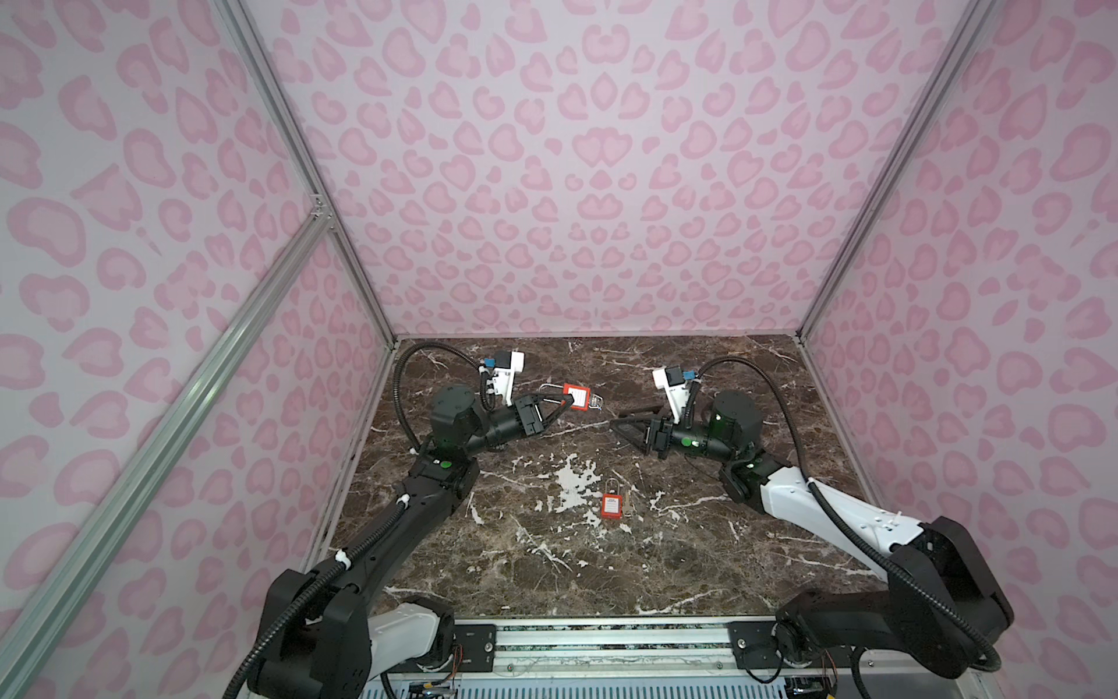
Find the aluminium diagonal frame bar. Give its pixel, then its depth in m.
(140, 460), 0.546 m
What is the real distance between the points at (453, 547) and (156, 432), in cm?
50.2
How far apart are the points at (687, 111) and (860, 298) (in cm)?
60.5
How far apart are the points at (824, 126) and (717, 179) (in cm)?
21.2
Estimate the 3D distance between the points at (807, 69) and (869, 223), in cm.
37.1
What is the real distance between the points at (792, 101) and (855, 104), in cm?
12.2
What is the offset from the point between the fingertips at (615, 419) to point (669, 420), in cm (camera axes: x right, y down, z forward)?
7.9, -0.5, -7.1
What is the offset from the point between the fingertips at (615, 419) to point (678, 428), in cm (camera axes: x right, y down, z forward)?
9.5, 0.9, -5.8
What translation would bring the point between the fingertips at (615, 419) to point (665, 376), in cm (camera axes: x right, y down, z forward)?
7.5, -7.5, -5.8
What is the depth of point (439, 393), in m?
0.612
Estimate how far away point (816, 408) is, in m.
1.072
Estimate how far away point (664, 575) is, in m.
0.826
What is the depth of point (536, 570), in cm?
83.6
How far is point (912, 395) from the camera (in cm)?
89.8
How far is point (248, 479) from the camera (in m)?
0.755
